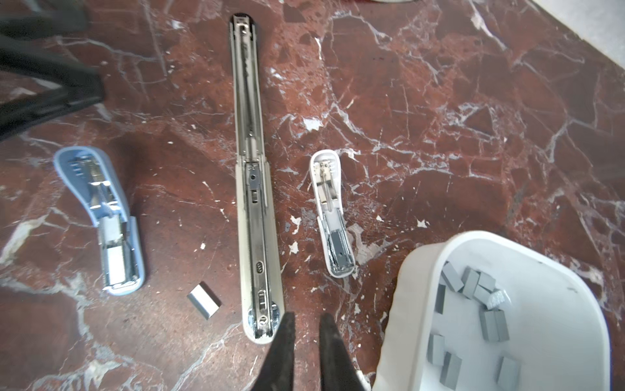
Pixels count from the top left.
Does the long cream stapler at (255, 203) sit sideways between the blue stapler at (105, 220) and the image's right edge?
Options: no | yes
yes
From the camera's view, to catch the long cream stapler at (255, 203) before it topples sideways into the blue stapler at (105, 220), put the support on its right or left side?
Options: left | right
left
Is a small leftward camera yaw a good way to centre the white tub at (416, 270)?
Options: yes | no
no
